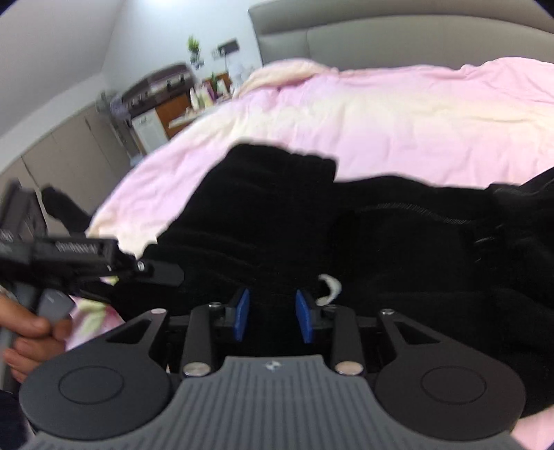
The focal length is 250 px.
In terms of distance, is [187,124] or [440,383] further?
[187,124]

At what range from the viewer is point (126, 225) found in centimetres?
39.4

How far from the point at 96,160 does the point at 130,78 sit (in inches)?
39.18

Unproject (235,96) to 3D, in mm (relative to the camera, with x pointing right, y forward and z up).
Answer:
(-155, 930, 529)

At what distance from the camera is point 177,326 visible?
0.081 metres

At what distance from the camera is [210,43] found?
54.76 inches

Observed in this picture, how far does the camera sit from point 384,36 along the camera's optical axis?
0.787m

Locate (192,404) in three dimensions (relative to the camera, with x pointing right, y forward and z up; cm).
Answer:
(-1.7, 4.2, -3.6)

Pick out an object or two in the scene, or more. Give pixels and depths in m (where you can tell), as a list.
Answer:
- pants (277, 214)
- suitcase (158, 83): 1.442 m
- white tag (331, 285)
- cluttered side table (194, 104): 1.447 m

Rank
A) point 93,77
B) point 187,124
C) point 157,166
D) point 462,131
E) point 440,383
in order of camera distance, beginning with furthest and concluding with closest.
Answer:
point 93,77 > point 187,124 > point 157,166 > point 462,131 > point 440,383

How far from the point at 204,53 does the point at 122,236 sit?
1690 mm

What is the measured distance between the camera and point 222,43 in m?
1.358

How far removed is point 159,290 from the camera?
0.186 meters

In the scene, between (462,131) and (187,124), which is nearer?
(462,131)

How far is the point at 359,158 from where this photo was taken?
1.137 feet

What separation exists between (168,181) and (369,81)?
2.048ft

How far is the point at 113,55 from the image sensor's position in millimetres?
1845

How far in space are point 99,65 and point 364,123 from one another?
3.074m
